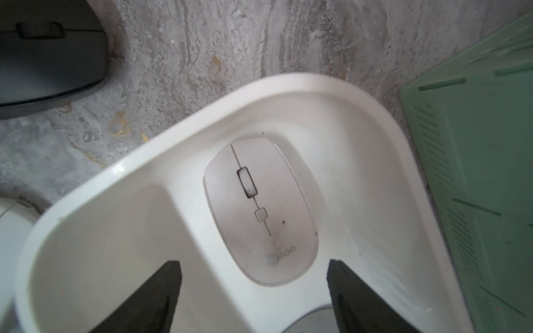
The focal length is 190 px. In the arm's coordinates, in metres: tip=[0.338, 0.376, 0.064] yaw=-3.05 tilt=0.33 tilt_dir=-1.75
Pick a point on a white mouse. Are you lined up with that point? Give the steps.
White mouse: pixel (259, 209)
Going straight down, the gripper lands at: (257, 226)
Offset right in the picture: about 0.001 m
Offset up in the picture: about 0.013 m
Picture right, in the arm's axes = (cos(yaw), sin(yaw)) = (cos(-3.05), sin(-3.05)) = (-0.996, -0.091)
Picture up, in the arm's axes = (-sin(yaw), cos(yaw)) = (0.091, -0.996)
Move = offset right * picture right + offset up * picture up = 0.001 * (-0.996, -0.091) + 0.013 * (0.091, -0.996) = (0.000, -0.013) m
New position = tip + move = (0.338, 0.376) + (0.000, -0.013) = (0.338, 0.363) m
Length of the move = sqrt(0.000^2 + (-0.013)^2) = 0.013 m
Lined up (within 0.02 m)? 0.013 < 0.02, so yes
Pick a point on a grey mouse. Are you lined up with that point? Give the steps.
Grey mouse: pixel (54, 52)
Going straight down, the gripper lands at: (257, 226)
Offset right in the picture: about -0.103 m
Offset up in the picture: about 0.100 m
Picture right, in the arm's axes = (cos(yaw), sin(yaw)) = (cos(-3.05), sin(-3.05)) = (-0.996, -0.091)
Picture up, in the arm's axes = (-sin(yaw), cos(yaw)) = (0.091, -0.996)
Move = offset right * picture right + offset up * picture up = -0.103 * (-0.996, -0.091) + 0.100 * (0.091, -0.996) = (0.112, -0.090) m
New position = tip + move = (0.338, 0.376) + (0.112, -0.090) = (0.450, 0.286) m
Length of the move = sqrt(0.112^2 + (-0.090)^2) = 0.144 m
Lined up (within 0.02 m)? 0.144 >= 0.02, so no
